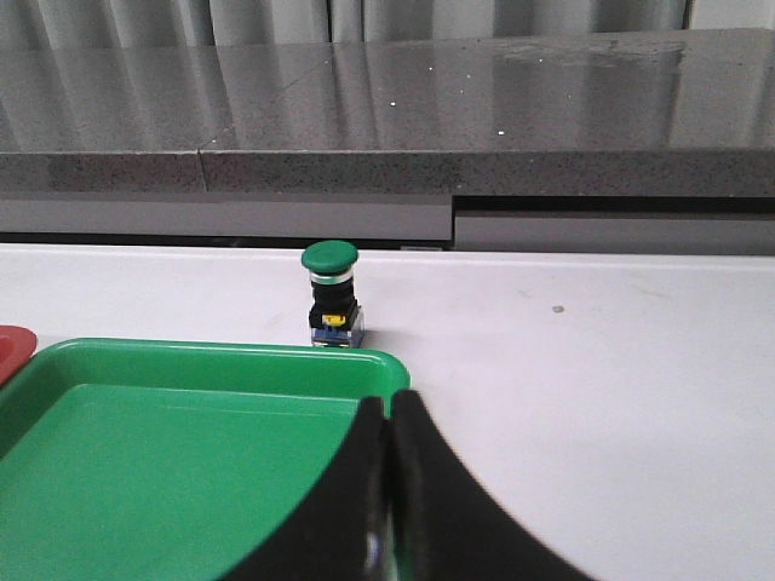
Compared with the fingertips, the green tray @ (182, 461) sits off to the side by 12 centimetres left.
Laterally, the green button @ (329, 294) lies away from the gripper tips by 4 centimetres left.
